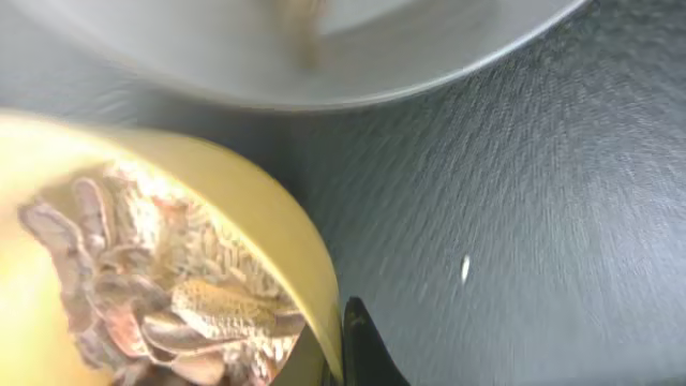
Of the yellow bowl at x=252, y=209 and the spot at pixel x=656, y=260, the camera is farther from the spot at pixel x=656, y=260.
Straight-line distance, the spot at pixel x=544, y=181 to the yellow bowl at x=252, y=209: 89 mm.
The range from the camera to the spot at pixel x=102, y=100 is 114 mm.
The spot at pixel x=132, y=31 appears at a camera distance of 92 mm.
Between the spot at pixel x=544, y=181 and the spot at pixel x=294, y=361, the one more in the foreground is the spot at pixel x=294, y=361.
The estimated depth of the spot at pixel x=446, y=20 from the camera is 90 mm.
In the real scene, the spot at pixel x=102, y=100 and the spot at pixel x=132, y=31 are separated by 34 mm, point to point.
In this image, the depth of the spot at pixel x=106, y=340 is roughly 119 mm.
